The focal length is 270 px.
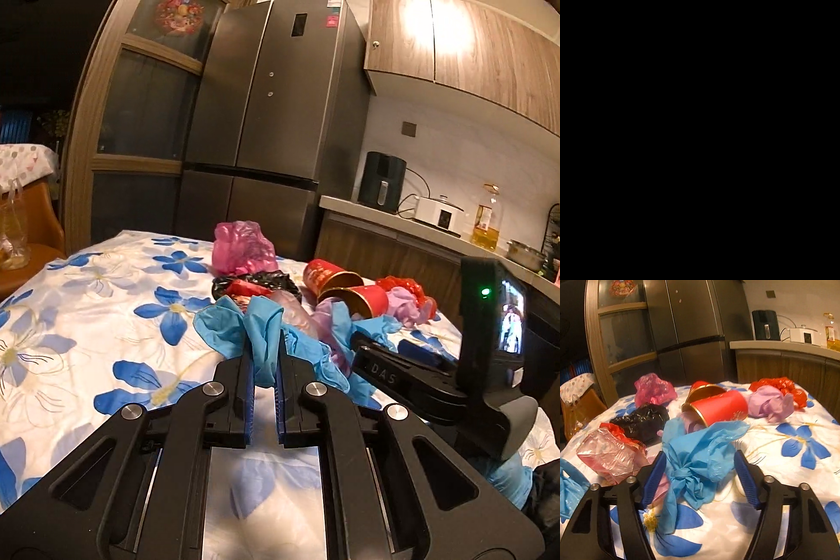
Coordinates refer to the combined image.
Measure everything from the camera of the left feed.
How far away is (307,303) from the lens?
388mm

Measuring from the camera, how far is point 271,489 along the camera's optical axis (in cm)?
12.4

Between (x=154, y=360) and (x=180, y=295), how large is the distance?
0.126 metres

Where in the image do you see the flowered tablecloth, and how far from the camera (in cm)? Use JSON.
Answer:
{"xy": [52, 340], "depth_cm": 16.5}

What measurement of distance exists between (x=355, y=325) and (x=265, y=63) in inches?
46.01

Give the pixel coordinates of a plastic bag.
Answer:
(5, 246)

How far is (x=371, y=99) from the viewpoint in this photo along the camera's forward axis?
1.292 meters

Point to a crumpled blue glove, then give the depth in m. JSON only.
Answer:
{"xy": [255, 332], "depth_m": 0.117}

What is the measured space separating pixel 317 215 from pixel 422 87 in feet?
3.112

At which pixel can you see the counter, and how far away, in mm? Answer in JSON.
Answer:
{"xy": [403, 223], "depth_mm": 921}

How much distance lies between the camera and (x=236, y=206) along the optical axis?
3.628ft

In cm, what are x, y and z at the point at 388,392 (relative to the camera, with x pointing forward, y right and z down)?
(14.1, 6.8, 6.9)

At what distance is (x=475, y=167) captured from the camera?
1.118 meters

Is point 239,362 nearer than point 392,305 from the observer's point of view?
Yes

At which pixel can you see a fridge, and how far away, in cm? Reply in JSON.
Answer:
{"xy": [268, 129], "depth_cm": 94.7}

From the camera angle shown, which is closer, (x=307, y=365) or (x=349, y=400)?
(x=349, y=400)

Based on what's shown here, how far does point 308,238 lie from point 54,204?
1.154 meters

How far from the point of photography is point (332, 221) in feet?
3.493

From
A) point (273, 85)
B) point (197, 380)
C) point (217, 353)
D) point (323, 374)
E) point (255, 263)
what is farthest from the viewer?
point (273, 85)

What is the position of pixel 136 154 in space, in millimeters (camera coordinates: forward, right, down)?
(1020, -681, -602)

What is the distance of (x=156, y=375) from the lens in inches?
7.17

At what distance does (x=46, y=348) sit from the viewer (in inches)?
6.11

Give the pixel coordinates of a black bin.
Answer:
(543, 353)
